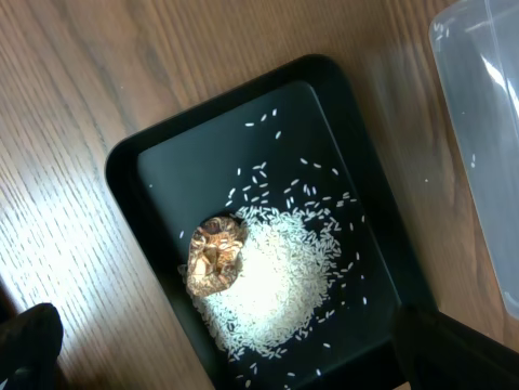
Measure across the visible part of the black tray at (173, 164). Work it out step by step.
Actual span ≈ 19.4 cm
Opposite edges: (171, 303), (394, 200)
Span in the image = √((394 - 171)² + (303 - 200)²) = 246 px
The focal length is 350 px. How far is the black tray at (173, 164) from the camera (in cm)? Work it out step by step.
Distance from the camera = focal length · actual span / span in the image = 350 · 19.4 / 246 = 27.6 cm
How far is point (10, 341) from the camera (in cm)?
7.3
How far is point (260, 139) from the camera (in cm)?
28.9
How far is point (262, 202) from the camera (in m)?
0.295
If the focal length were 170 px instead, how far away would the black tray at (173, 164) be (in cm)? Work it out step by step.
Distance from the camera = focal length · actual span / span in the image = 170 · 19.4 / 246 = 13.4 cm
